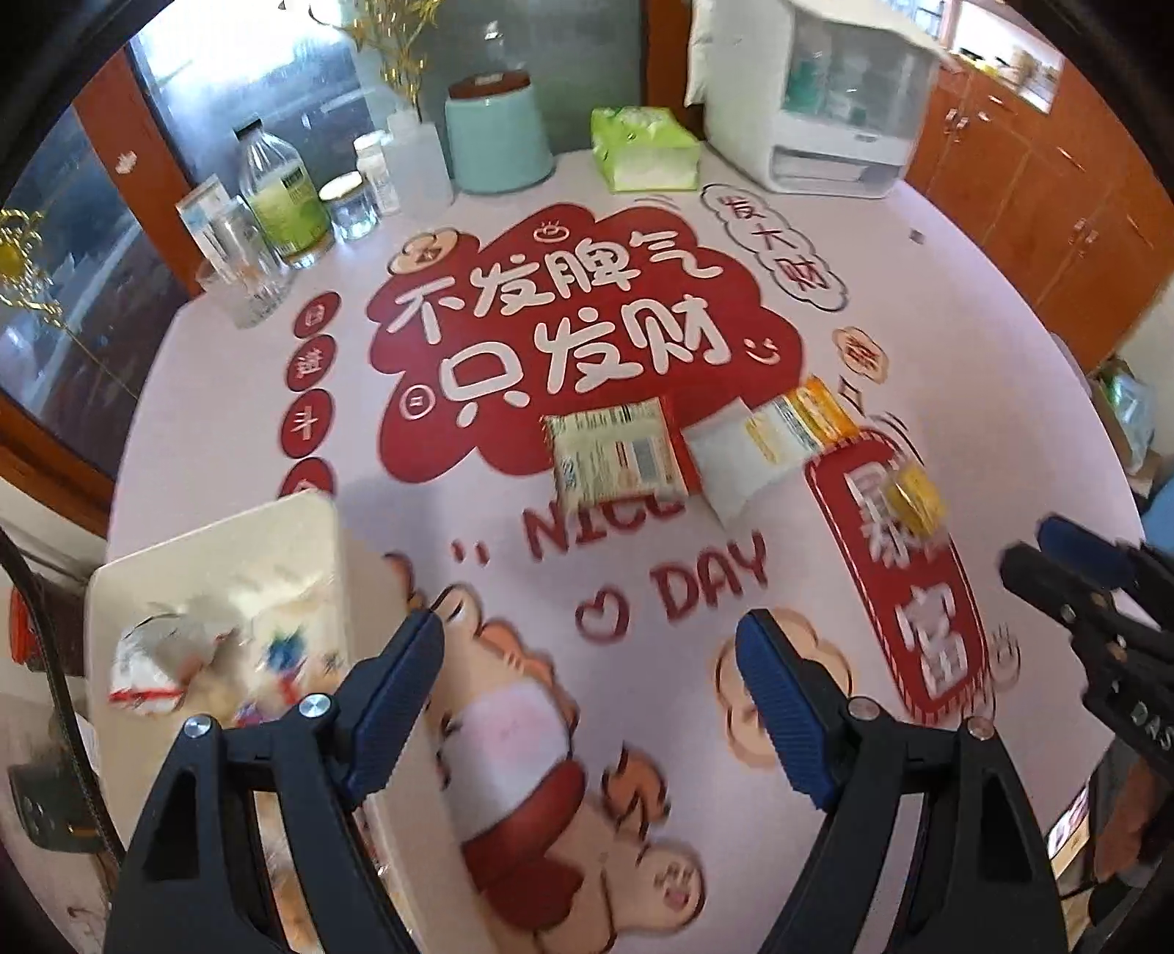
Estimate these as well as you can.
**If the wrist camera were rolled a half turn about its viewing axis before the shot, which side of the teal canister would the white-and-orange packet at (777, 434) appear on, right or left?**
left

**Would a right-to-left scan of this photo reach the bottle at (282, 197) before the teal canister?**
no

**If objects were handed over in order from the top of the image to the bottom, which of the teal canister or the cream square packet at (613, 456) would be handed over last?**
the cream square packet

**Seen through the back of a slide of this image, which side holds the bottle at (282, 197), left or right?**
right

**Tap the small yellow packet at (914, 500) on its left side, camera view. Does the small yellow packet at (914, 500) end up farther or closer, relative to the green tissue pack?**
farther

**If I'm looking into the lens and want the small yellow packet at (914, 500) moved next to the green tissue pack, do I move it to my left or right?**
right

